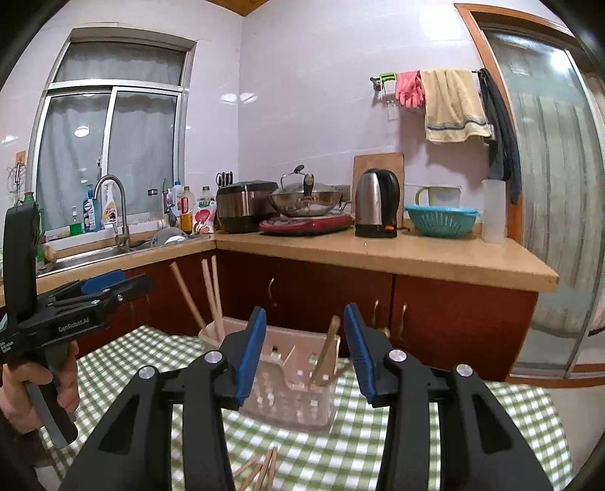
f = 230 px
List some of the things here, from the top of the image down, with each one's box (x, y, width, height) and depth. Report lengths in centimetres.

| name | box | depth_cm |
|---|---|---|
| beige towel | [420, 69, 71, 74] | 66.6 |
| wooden cutting board | [351, 153, 53, 75] | 94.6 |
| electric kettle | [355, 168, 45, 70] | 70.6 |
| metal faucet | [94, 174, 36, 74] | 91.6 |
| teal plastic basket | [404, 205, 75, 33] | 66.3 |
| red induction cooker | [259, 213, 95, 23] | 83.7 |

